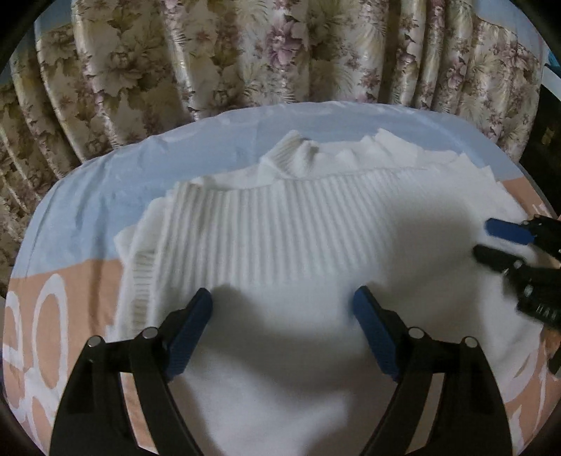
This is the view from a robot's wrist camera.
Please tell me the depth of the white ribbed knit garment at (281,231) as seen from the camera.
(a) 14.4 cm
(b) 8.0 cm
a
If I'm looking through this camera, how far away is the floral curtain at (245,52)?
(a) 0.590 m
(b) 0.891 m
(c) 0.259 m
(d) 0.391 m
d
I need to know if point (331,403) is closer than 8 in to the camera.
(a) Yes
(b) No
a
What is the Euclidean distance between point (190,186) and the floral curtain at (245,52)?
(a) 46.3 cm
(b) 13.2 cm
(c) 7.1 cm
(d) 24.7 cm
a
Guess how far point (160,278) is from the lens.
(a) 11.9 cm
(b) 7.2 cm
a
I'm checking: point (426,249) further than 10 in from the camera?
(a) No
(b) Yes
a
